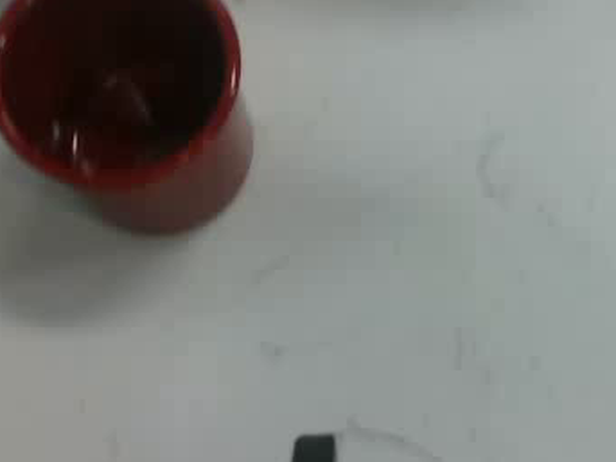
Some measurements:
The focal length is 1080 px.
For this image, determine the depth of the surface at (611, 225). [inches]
I'd say 19.8 inches.
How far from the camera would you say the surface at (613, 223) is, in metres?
Close to 0.502 metres.
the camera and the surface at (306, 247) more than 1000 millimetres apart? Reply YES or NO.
NO.
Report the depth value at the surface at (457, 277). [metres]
Maybe 0.500 metres.
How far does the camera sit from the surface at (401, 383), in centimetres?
It's 48.8 centimetres away.
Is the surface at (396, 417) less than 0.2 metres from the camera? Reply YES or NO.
NO.
